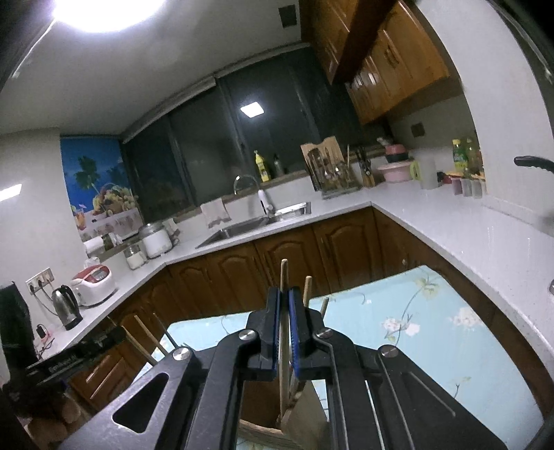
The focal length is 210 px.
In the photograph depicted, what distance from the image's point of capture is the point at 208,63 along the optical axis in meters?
1.331

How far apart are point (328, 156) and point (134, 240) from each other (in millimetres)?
1760

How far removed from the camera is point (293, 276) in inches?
50.77

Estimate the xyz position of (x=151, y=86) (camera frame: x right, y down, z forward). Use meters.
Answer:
(-1.160, -1.347, 1.277)

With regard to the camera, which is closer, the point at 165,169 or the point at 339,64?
the point at 339,64

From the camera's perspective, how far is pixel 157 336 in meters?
1.086

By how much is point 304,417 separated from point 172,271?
1.497 metres

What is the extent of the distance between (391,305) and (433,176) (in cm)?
85.2

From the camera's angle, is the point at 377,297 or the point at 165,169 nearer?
the point at 377,297

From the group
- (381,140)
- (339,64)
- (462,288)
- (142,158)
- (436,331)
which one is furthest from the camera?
(142,158)

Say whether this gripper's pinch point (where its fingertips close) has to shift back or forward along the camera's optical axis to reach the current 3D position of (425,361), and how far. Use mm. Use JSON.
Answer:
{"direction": "forward", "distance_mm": 108}

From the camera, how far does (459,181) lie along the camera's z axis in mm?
638

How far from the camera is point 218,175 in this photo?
1.868 metres

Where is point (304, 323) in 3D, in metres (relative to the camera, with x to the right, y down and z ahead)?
(0.010, 0.037, 0.085)

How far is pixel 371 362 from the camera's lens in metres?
0.062

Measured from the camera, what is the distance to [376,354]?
0.212ft

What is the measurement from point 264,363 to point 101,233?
2.139 m

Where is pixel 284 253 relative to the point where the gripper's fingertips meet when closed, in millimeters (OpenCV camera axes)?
(17, 59, 1119)

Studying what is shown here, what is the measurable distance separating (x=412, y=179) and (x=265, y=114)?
131.8 cm

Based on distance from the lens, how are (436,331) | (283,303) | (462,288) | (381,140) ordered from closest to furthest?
(283,303) < (436,331) < (462,288) < (381,140)

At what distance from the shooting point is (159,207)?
2028 millimetres

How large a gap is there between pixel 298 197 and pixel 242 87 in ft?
3.910

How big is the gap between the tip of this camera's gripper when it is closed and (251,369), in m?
0.067

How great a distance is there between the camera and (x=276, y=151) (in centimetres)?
172.4

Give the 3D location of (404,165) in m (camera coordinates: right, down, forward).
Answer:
(0.814, -0.476, 1.195)

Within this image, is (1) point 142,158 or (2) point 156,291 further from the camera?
(1) point 142,158

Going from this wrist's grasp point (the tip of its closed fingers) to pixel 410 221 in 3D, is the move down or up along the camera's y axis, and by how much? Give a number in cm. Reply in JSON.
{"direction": "up", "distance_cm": 9.3}
